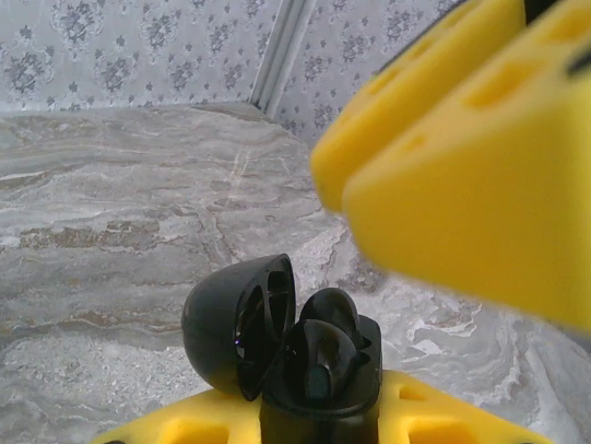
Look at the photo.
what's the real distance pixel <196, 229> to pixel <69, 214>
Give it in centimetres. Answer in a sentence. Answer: Going straight from pixel <196, 229> to pixel <69, 214> covers 12 centimetres.
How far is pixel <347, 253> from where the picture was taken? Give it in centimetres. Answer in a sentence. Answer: Pixel <347, 253> has a depth from the camera of 53 centimetres.
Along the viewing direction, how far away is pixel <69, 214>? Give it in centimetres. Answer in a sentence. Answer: Pixel <69, 214> has a depth from the camera of 40 centimetres.
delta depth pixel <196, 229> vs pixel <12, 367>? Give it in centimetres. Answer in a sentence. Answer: The front-to-back separation from pixel <12, 367> back to pixel <196, 229> is 18 centimetres.
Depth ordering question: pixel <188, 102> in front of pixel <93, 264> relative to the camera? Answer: no
